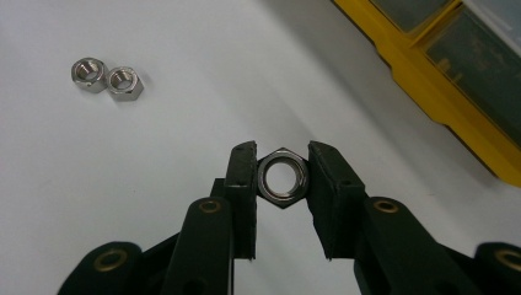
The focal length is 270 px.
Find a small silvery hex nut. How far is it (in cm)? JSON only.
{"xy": [89, 70], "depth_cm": 18.8}
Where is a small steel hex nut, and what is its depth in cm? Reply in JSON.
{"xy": [283, 199], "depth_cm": 9.0}
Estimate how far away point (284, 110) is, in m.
0.20
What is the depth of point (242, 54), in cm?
21.4
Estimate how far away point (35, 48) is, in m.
0.19
